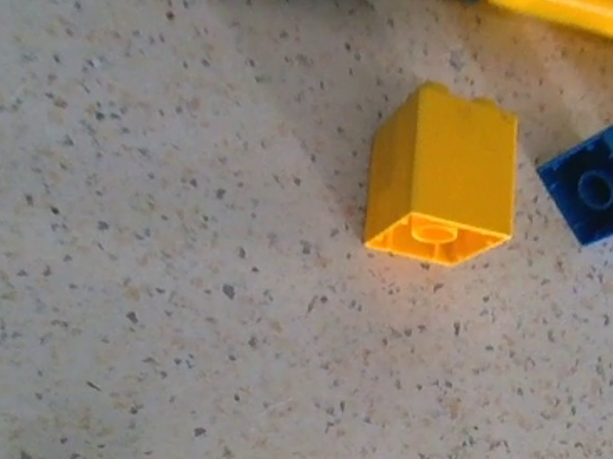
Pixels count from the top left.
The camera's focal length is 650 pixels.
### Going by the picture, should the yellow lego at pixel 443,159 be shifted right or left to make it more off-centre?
right

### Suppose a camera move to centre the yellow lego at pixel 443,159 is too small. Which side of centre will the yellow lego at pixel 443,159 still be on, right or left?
right

